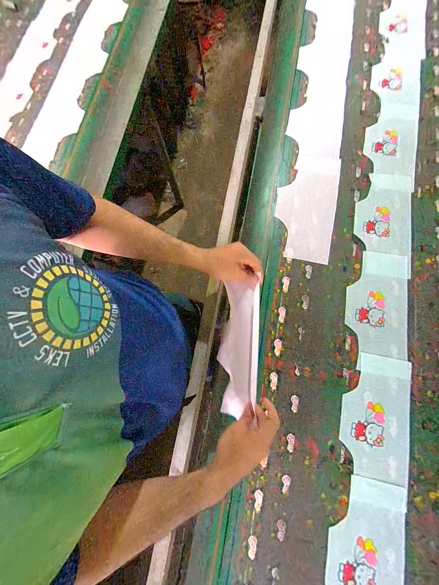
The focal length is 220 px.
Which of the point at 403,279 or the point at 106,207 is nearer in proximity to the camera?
the point at 106,207

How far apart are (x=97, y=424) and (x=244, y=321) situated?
0.346m

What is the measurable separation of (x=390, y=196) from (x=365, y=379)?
0.488m

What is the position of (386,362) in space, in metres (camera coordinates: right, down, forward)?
(0.377, 0.158, 0.495)

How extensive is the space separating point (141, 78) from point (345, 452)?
1224 mm

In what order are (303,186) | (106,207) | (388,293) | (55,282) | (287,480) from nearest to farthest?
(55,282)
(106,207)
(287,480)
(388,293)
(303,186)

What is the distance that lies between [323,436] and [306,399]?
76 millimetres

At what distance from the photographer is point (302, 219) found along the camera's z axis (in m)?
0.583

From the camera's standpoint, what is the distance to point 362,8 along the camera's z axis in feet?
2.477

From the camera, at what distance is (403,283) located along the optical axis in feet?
1.748

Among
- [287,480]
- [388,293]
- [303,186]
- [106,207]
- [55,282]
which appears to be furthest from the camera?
[303,186]

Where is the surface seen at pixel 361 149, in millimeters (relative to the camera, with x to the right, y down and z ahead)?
(409, -412, 629)

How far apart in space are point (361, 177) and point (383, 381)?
1.756ft

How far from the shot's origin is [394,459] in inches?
17.92

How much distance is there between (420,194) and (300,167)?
32.9cm

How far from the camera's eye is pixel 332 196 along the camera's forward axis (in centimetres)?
60.0

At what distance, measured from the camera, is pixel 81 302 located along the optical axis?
0.201 m

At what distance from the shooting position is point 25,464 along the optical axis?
15.4 centimetres

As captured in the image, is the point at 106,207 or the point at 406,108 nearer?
the point at 106,207

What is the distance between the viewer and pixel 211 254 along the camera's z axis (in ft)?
1.417

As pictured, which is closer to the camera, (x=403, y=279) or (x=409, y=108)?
(x=403, y=279)

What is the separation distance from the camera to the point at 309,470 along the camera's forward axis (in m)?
0.456

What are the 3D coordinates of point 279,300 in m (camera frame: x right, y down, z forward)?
(0.149, 0.021, 0.539)
